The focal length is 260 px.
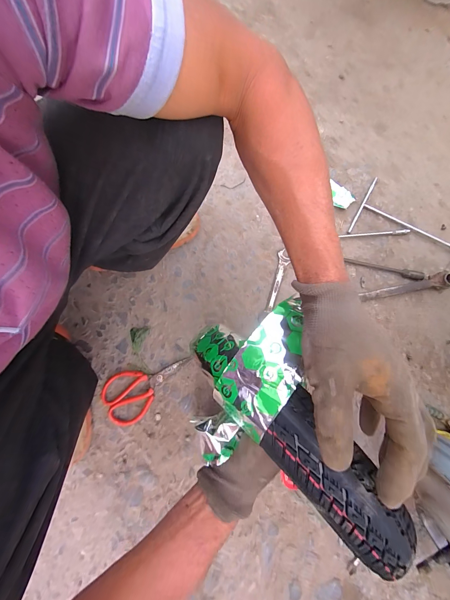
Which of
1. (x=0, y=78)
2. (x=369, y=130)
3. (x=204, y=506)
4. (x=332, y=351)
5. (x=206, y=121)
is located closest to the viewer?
(x=0, y=78)

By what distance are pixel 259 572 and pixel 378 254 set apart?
697 millimetres

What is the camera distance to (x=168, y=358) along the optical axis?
624mm

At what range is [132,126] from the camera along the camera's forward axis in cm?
21.0

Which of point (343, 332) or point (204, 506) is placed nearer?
point (343, 332)

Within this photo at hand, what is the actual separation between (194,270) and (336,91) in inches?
27.82

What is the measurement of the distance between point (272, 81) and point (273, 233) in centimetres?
46.2

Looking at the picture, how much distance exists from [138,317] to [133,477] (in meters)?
0.317

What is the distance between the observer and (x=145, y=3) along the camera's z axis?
0.141 m

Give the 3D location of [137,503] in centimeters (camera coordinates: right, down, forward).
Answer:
(-16.7, 38.5, 59.7)

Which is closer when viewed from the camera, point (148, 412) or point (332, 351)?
point (332, 351)

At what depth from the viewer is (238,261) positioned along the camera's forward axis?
2.134 ft

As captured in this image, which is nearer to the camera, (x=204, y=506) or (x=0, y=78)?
(x=0, y=78)

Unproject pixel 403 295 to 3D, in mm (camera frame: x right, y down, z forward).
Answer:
(428, -21, 613)

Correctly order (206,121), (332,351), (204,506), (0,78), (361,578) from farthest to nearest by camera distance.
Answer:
(361,578), (204,506), (206,121), (332,351), (0,78)

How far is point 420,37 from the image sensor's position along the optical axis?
2.256 feet

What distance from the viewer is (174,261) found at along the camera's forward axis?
0.644 meters

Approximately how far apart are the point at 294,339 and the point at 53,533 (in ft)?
2.135

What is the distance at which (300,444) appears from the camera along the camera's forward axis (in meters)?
0.261

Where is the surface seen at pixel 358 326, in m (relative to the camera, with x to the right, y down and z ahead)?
(0.106, 0.017, 0.209)

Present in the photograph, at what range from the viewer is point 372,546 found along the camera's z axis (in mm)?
257

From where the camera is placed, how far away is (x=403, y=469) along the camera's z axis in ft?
0.661

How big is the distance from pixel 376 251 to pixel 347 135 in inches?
13.92
